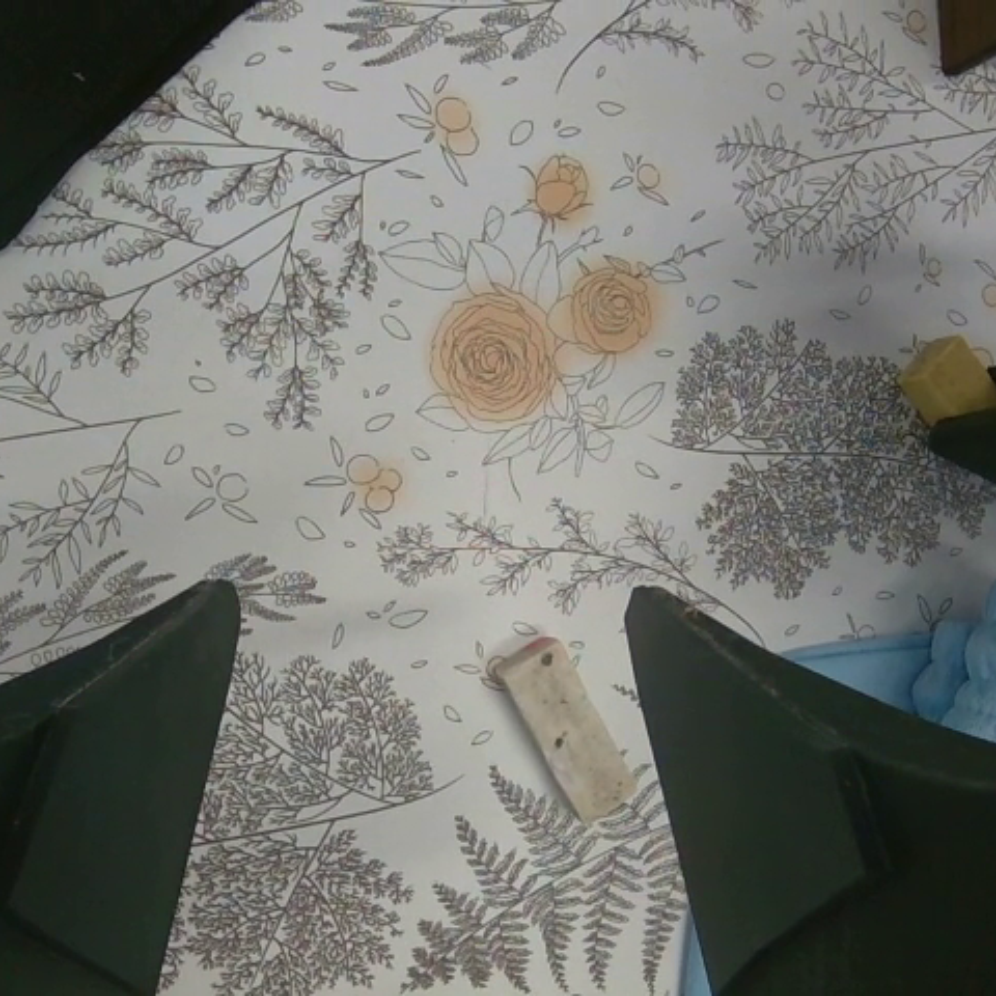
Input: Along whichever side is longest, how long is the speckled whitish eraser block seen at (548,694)? Give it in m. Round it.
Output: 0.06
Input: Does the width of the tan eraser seen at (945,382) exceed 0.056 m?
Output: nope
Input: open gripper how much for the speckled whitish eraser block seen at (548,694)? Give it in m. Round it.
Output: 0.02
Input: Guess how far the speckled whitish eraser block seen at (548,694) is from the lens. Give it in m. Round it.
Output: 0.24
